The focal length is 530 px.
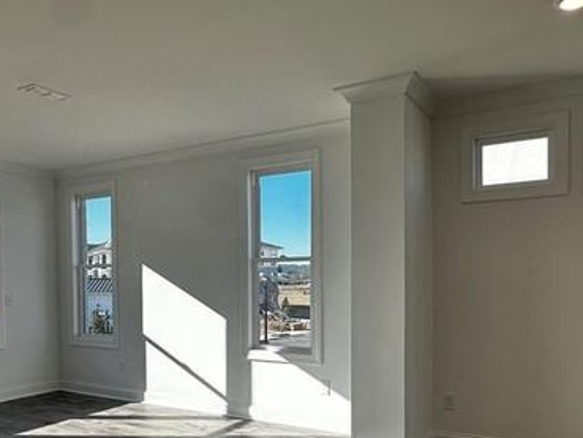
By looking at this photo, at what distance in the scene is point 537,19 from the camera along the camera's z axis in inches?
118

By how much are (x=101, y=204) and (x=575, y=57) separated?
5.22 meters

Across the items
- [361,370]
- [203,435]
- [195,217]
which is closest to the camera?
[361,370]

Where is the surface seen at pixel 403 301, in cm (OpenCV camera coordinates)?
(80, 60, 364)

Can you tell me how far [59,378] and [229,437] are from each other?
128 inches

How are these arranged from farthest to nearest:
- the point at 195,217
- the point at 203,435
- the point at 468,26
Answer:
the point at 195,217 → the point at 203,435 → the point at 468,26

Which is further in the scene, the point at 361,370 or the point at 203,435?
the point at 203,435

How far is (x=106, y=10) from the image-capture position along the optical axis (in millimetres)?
2920

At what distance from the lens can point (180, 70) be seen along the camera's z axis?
3700mm

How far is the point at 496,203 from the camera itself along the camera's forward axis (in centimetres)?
402

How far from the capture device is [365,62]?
3.56 metres

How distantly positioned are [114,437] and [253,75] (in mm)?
3231

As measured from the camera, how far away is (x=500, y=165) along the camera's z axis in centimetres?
412

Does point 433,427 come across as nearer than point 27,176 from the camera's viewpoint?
Yes

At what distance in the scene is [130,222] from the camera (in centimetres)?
613

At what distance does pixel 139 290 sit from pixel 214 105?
2579 mm

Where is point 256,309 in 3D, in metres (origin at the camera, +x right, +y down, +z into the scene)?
(-0.34, 0.93, 5.20)

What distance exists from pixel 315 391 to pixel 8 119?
355 centimetres

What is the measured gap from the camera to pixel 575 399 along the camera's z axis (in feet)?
11.7

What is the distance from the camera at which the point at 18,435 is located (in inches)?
179

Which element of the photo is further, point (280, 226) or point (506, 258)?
point (280, 226)

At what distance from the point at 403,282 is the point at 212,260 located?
2427 mm

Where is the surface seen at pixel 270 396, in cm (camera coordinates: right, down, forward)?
(-20, 174, 492)
